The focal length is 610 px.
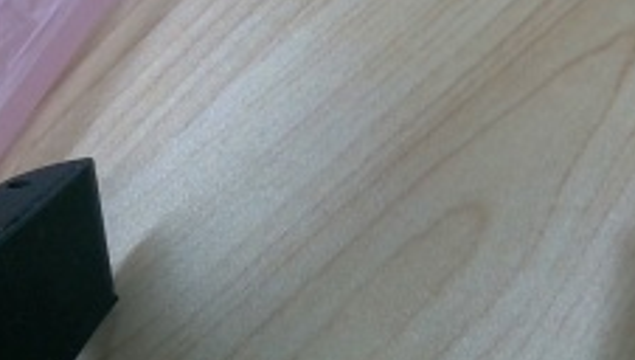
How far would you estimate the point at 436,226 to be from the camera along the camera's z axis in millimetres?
101

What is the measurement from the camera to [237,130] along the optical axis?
0.110 meters

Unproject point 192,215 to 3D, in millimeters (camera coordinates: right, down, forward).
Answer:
(-21, 6, 104)

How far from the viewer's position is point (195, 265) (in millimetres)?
100

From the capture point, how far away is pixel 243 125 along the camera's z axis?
0.111 m

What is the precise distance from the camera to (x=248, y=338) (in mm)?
95

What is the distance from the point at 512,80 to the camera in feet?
0.368

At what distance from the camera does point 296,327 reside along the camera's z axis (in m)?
0.095

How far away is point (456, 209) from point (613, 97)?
38mm

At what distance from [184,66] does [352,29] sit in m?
0.033

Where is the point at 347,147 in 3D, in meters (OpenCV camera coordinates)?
(0.005, -0.006, 0.108)

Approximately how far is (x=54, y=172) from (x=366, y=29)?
0.210 feet

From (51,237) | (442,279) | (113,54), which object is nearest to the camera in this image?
(51,237)

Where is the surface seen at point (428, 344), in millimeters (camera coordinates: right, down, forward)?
(17, 25, 93)

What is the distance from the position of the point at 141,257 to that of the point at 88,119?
0.029 meters

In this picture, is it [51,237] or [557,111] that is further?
[557,111]

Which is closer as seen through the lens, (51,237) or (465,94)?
(51,237)

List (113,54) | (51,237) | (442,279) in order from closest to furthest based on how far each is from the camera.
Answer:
(51,237) → (442,279) → (113,54)

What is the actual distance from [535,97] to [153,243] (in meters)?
0.073

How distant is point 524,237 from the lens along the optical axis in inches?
3.92

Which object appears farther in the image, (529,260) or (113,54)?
(113,54)

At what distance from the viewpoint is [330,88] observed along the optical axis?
11.3 centimetres

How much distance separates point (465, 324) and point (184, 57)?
7.1 cm
